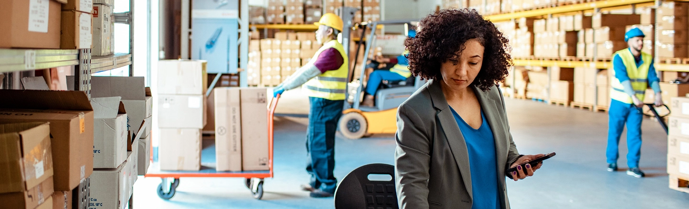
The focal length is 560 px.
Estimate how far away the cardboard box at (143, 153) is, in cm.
290.0
